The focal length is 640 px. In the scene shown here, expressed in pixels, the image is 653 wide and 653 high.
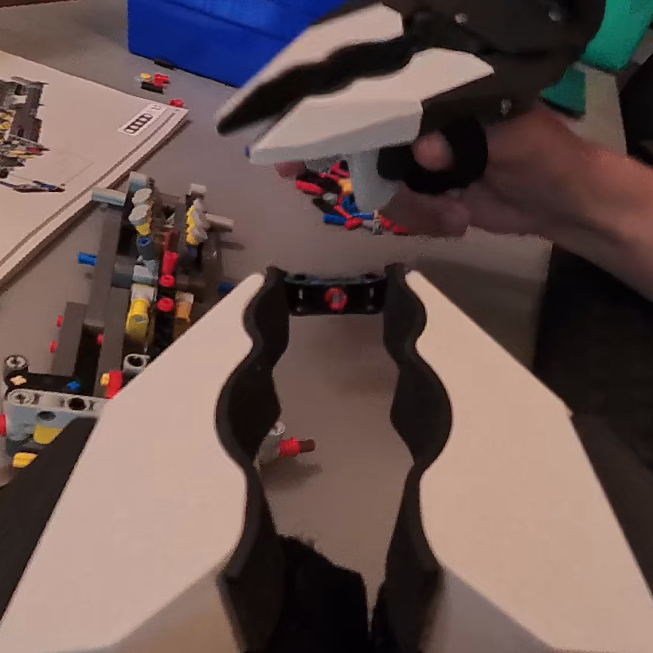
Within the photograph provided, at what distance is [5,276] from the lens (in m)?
0.280

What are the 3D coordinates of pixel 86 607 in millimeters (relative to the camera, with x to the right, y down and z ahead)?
(-25, 30, 68)

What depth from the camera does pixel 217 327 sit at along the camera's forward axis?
0.114 meters

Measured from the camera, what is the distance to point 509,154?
31.3 cm

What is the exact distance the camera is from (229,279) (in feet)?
1.087

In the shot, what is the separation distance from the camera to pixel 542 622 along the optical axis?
65 mm

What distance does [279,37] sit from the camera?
0.537m

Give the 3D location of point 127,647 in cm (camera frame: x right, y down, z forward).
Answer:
(-2.0, 3.2, 6.3)

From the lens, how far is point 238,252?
0.355m

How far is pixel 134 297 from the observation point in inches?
10.14

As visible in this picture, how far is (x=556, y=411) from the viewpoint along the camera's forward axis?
0.095 metres

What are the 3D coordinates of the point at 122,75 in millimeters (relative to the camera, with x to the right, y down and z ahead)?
(-160, -196, 519)
